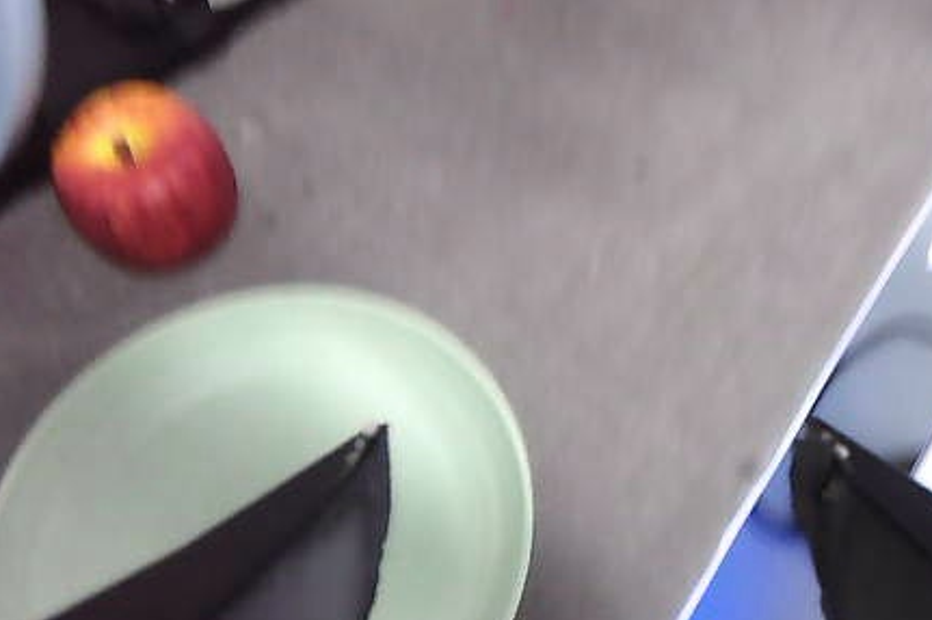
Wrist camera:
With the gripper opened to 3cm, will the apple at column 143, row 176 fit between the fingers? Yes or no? no
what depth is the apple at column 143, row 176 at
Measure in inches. around 16.0in
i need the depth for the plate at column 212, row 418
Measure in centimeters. around 41.5cm
